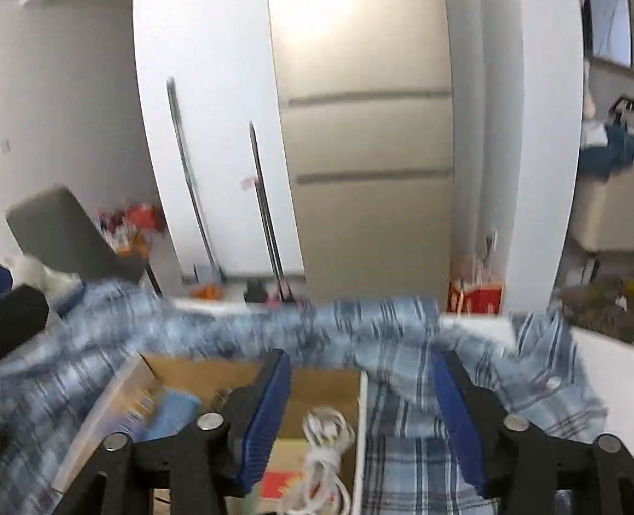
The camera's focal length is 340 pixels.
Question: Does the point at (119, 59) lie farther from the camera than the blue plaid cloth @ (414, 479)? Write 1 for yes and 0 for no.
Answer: 1

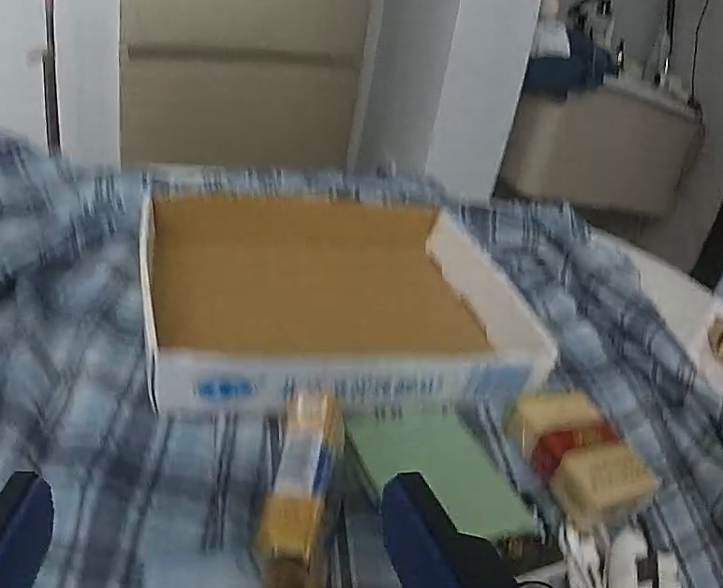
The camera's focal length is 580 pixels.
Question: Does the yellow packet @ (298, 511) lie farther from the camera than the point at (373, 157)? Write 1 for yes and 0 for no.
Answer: 0

